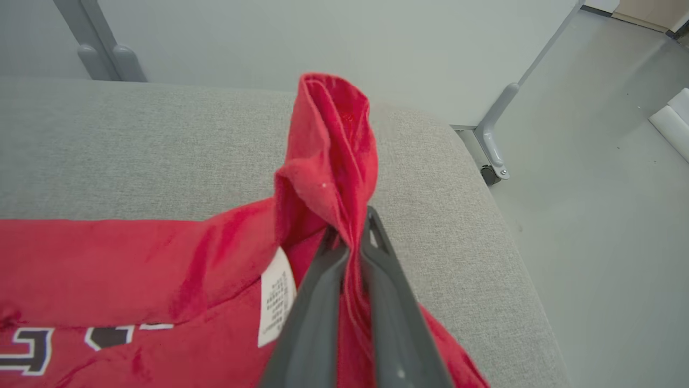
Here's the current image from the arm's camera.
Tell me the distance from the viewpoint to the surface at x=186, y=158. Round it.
About 0.24 m
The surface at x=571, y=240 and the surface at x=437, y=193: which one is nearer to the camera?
The surface at x=437, y=193
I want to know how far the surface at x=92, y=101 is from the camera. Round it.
About 0.26 m
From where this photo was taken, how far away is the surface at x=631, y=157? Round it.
About 1.09 m
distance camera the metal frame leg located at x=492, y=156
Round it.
About 0.83 m
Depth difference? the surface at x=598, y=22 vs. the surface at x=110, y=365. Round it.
About 1.96 m
